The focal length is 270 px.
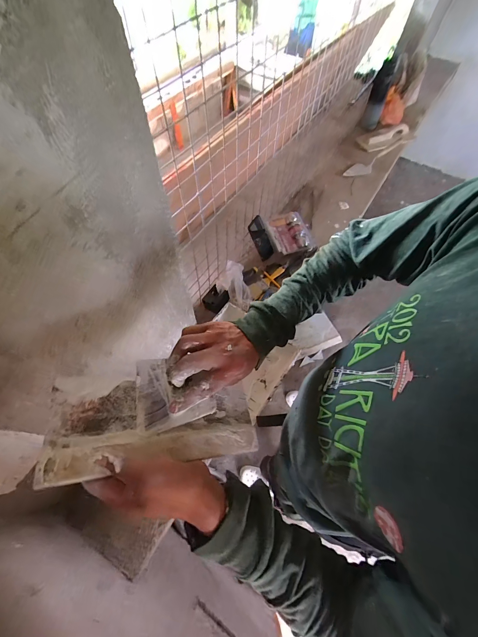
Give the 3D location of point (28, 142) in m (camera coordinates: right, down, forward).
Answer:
(-0.207, -0.173, 0.267)

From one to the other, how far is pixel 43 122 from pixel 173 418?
34.0 cm

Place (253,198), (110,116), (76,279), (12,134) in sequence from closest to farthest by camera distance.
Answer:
(12,134) → (110,116) → (76,279) → (253,198)

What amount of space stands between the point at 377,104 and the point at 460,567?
6.827 ft

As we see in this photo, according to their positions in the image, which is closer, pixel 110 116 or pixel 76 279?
pixel 110 116

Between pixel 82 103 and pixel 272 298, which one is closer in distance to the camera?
pixel 82 103

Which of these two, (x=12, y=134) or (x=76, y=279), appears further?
(x=76, y=279)

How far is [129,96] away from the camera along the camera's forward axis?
0.32 meters

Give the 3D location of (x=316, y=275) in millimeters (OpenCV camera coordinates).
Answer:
(123, -69, 429)

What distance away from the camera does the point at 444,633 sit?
18.9cm

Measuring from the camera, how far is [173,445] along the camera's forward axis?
12.90 inches

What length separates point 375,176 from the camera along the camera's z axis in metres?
1.35

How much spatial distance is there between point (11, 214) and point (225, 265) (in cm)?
78.9

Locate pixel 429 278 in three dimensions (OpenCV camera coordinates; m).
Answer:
(0.194, -0.041, 0.277)

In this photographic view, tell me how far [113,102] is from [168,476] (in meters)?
0.42

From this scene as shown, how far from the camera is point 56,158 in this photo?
29.3 cm

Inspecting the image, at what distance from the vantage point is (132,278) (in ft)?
1.63

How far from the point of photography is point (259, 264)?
1085 millimetres

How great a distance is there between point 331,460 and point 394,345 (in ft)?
0.53

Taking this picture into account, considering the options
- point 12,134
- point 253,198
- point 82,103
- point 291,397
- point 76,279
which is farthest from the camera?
point 291,397

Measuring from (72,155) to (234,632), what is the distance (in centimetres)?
113.7

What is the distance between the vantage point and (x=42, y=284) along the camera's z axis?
1.177ft

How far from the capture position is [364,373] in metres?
0.32
